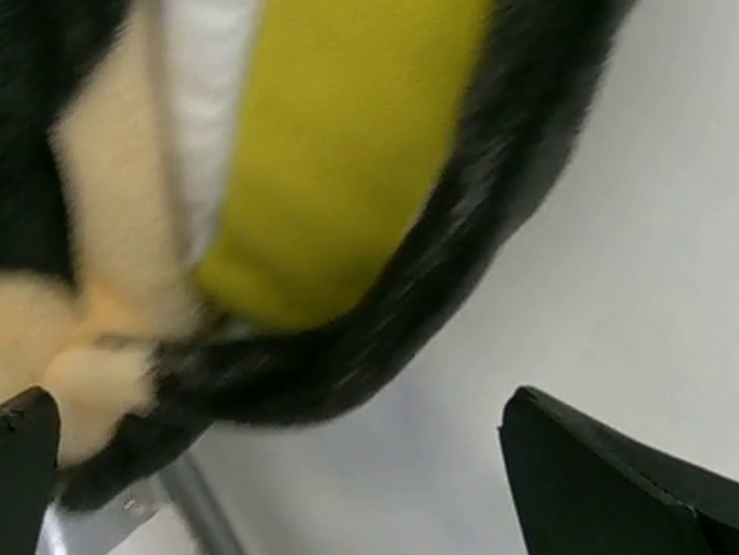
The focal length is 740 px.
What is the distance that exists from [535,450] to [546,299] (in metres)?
0.23

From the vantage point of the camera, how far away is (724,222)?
0.35 meters

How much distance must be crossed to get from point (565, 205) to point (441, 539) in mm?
170

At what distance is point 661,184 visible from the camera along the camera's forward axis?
365mm

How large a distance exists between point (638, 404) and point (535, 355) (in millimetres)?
48

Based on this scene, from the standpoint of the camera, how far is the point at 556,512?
12.3 centimetres

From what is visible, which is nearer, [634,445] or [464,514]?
[634,445]

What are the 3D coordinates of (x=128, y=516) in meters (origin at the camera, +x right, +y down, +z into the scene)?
(-0.125, 0.125, 0.370)

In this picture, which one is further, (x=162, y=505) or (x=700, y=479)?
(x=162, y=505)

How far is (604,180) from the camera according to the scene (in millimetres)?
374

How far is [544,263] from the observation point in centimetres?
36.6

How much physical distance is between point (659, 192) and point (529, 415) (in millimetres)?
259

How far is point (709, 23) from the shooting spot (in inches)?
15.34

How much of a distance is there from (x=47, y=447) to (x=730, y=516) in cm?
11.3

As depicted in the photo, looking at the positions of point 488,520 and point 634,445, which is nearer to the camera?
point 634,445

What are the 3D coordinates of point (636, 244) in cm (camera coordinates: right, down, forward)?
(12.3, -1.5, 35.7)

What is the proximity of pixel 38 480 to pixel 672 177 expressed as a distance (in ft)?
1.06

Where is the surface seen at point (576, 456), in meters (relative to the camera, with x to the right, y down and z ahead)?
(0.031, 0.027, 0.115)

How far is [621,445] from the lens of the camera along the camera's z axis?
113 mm

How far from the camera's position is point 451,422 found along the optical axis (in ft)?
1.15

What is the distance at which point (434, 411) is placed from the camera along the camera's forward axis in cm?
35.3
